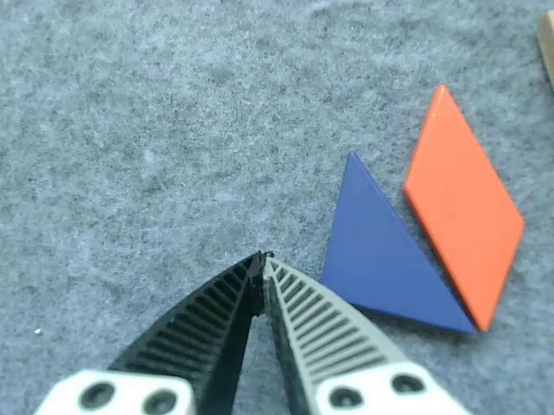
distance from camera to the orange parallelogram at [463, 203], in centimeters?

11.5 cm

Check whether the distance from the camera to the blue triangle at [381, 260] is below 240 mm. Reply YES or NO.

YES

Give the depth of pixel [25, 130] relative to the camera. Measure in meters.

0.147 m

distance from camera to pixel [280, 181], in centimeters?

13.2 cm

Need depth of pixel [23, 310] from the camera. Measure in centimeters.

14.4 cm

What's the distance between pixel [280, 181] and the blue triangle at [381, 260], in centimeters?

4.2 cm

